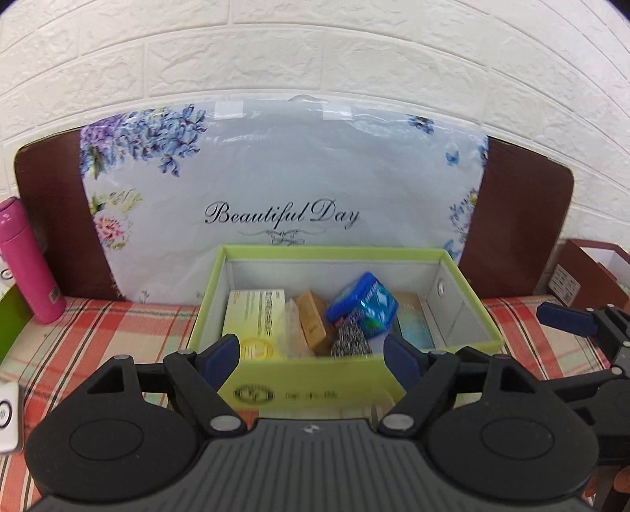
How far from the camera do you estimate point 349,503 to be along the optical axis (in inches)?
1.42

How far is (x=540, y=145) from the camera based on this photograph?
299mm

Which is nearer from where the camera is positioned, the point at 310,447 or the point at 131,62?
the point at 310,447

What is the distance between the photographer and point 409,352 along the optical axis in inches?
4.38

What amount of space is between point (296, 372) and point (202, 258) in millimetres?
198

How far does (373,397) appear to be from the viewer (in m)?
0.25

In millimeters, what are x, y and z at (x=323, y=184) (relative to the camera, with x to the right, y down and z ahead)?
(13, -87, 301)

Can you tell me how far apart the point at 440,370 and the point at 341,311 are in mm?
226

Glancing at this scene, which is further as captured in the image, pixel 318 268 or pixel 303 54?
pixel 318 268

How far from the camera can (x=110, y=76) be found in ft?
0.73

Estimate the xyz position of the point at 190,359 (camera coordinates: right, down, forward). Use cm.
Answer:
(-4.5, 3.5, 9.9)

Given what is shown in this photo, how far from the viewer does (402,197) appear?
314 mm

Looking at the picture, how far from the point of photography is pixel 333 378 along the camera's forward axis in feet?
0.73

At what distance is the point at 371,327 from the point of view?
0.976 feet

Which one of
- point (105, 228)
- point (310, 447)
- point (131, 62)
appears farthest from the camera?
point (105, 228)

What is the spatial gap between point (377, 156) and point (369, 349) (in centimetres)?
20.0

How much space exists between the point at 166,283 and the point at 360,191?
274 millimetres

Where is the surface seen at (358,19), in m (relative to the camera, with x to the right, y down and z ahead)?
(0.049, -0.256, 0.220)

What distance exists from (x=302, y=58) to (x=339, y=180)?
139mm

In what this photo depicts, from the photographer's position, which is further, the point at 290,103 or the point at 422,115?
the point at 422,115

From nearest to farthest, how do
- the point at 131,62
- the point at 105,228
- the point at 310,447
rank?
the point at 310,447 < the point at 131,62 < the point at 105,228

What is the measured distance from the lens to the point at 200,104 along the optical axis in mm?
249

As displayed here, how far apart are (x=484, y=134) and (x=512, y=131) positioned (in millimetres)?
66
